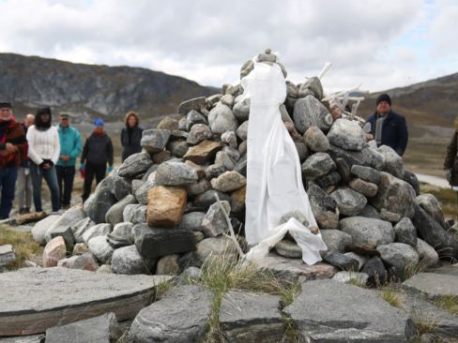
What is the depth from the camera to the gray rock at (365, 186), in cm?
654.3
